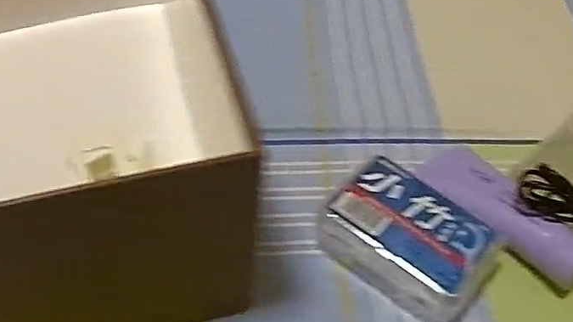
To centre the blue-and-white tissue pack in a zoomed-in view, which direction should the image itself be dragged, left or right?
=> Left
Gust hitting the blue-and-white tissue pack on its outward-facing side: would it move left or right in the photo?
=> Left
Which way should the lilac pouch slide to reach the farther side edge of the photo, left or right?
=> Left
